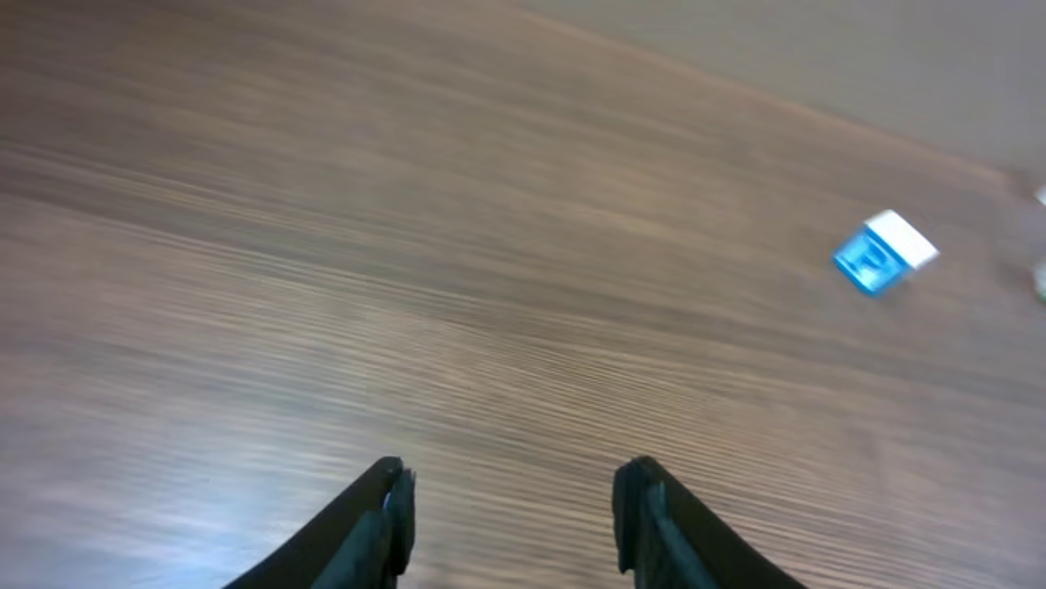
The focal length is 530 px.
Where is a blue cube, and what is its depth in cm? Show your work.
Location: (888, 251)
Opposite edges: (856, 284), (912, 227)
Size in pixels = √((912 − 856)² + (284 − 227)²) = 80 px
Actual size ≈ 4.1 cm
Distance from the camera = focal length × actual size / size in pixels = 530 × 4.1 / 80 = 27.2 cm
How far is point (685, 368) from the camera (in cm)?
23.1
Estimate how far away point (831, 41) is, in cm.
37.4
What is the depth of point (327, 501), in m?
0.17
